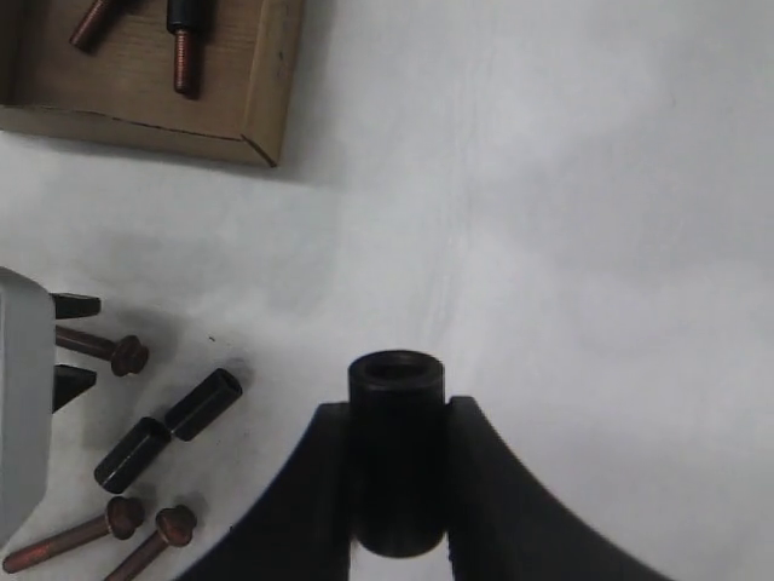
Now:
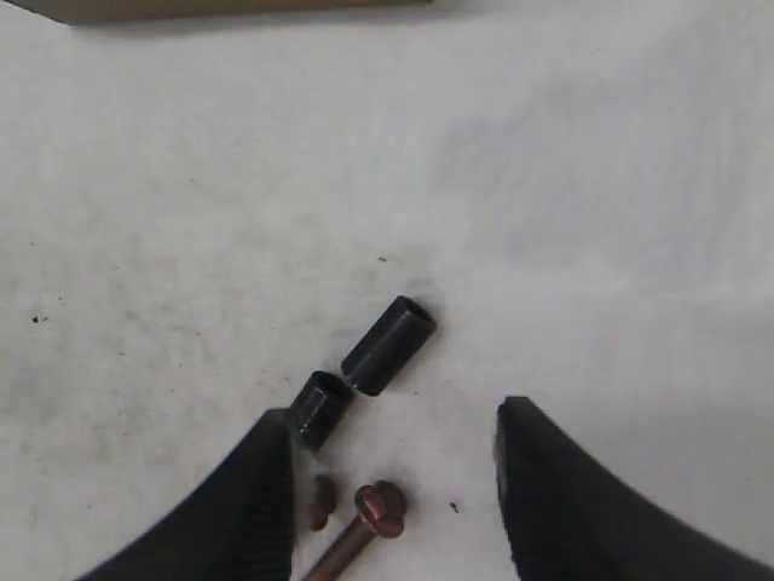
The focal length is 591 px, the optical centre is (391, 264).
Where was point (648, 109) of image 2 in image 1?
[397, 267]
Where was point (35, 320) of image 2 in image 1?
out of view
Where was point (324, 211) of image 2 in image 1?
[174, 298]
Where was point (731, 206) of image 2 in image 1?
[438, 336]
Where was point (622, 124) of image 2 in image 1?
[380, 273]
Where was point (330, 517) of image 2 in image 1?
[136, 530]
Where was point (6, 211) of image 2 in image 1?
out of view
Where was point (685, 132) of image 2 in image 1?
[416, 285]
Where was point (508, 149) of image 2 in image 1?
[308, 277]
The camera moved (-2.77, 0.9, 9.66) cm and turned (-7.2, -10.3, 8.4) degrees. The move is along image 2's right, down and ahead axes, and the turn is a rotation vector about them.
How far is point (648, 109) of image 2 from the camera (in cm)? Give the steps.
Same point in image 1: (397, 267)
Lens distortion: small
With the camera's turn undone = (397, 267) rotated by (7.2, 10.3, -8.4) degrees = (500, 183)
Parallax in x = 500 − 648 = -148 px
Pixels from centre = 500 − 391 = 109 px
Depth = (focal length × move right − pixels from centre × move ahead) / parallax = (591 × (-2.77) − 109 × 9.66) / (-148) = (-1637.07 − 1052.94) / (-148) = -2690.01 / (-148) = 18.2 cm
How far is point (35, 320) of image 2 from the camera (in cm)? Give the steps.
Same point in image 1: out of view, so can't triangulate
Depth by eye ≈ 23.2 cm
